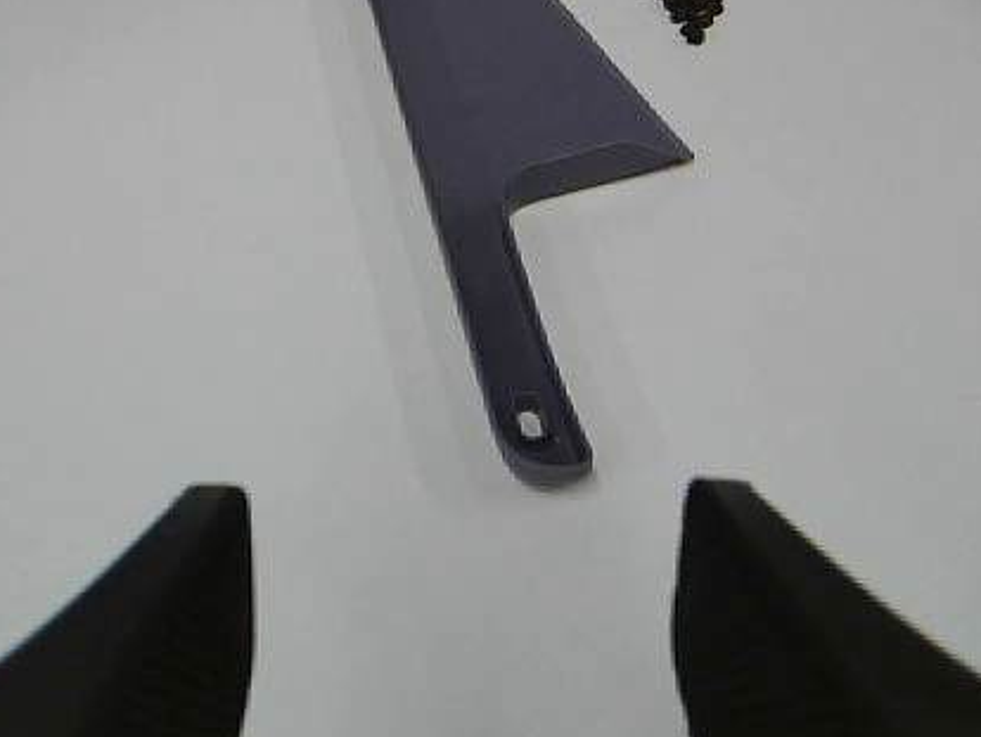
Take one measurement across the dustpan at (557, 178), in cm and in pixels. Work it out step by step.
Actual size ≈ 11.5 cm
Opposite edges: (431, 215), (682, 142)
Apparent size = sqrt((682 - 431)^2 + (215 - 142)^2) = 261 px
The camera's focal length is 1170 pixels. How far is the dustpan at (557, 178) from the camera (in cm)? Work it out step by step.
Depth = focal length * actual size / apparent size = 1170 * 11.5 / 261 = 51.6 cm
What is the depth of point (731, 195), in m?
0.494
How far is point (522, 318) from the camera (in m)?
0.456
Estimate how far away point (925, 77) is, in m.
0.529
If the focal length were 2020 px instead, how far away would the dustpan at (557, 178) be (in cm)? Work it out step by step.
Depth = focal length * actual size / apparent size = 2020 * 11.5 / 261 = 89.0 cm
